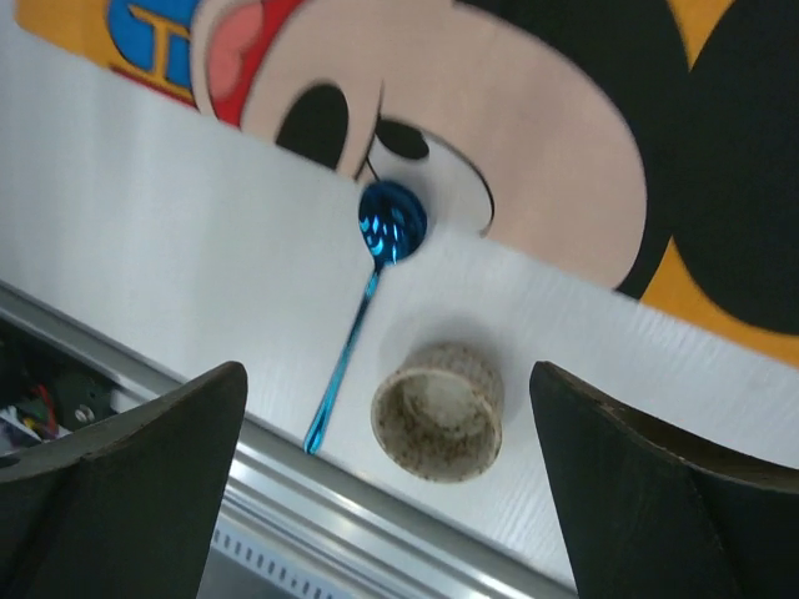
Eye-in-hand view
A grasp on the speckled cup requires a jaw opening of about 69 millimetres.
Relative to the camera, the blue spoon sits at a depth of 250 millimetres.
Along the camera's viewing axis, the speckled cup is 297 millimetres out.
